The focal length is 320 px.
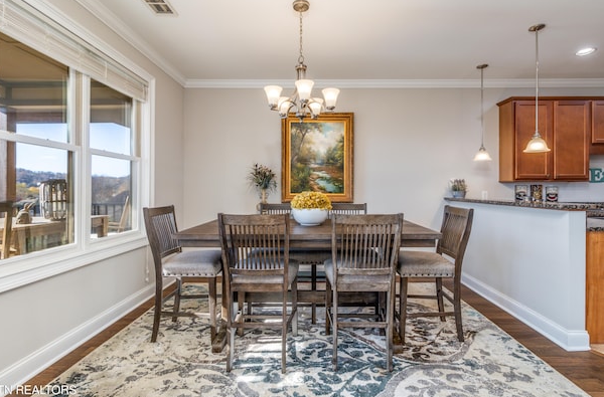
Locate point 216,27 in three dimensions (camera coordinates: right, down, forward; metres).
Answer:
(-0.78, -1.57, 2.92)

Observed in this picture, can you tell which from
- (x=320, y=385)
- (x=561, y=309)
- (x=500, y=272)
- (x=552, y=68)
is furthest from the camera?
(x=552, y=68)

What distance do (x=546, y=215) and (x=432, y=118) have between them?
220 cm

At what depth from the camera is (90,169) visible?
265cm

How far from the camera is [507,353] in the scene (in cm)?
221

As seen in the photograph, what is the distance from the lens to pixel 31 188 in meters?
2.16

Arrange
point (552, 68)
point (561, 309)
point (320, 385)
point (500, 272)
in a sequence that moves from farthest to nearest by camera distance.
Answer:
point (552, 68) > point (500, 272) > point (561, 309) > point (320, 385)

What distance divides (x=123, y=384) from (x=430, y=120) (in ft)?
14.2

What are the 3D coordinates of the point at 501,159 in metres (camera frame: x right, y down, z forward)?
(2.73, -0.54, 4.24)

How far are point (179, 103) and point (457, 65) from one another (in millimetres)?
3547

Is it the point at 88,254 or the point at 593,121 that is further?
the point at 593,121

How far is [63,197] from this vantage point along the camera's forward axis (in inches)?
96.4

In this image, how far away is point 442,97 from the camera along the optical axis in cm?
430

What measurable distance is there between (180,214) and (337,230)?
294cm

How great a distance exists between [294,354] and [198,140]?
322 centimetres

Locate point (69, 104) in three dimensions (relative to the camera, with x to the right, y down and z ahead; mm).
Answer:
(-1771, -725, 2468)

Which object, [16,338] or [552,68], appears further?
[552,68]

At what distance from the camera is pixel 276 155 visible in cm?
438

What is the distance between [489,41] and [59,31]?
3.71 m

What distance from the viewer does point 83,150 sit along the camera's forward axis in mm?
2569

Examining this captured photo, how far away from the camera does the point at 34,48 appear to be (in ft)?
6.88

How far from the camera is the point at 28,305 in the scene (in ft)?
6.67

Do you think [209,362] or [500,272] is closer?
[209,362]
